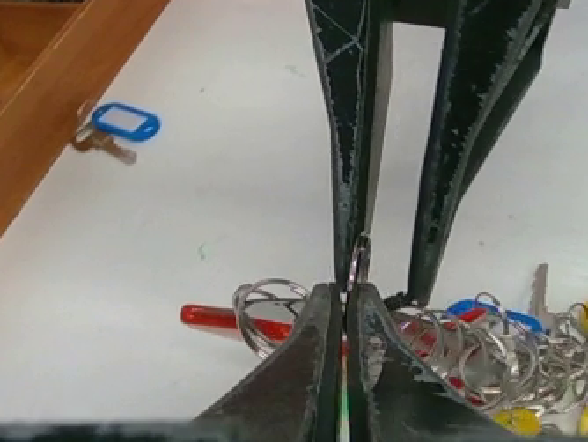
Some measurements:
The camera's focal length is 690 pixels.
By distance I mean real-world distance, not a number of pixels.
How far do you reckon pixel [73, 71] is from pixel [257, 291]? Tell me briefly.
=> Straight line: 7.6 inches.
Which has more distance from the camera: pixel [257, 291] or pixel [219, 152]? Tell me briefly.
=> Probably pixel [219, 152].
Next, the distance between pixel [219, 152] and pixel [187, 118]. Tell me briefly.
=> roughly 1.6 inches
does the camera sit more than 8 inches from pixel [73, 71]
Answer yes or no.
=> yes
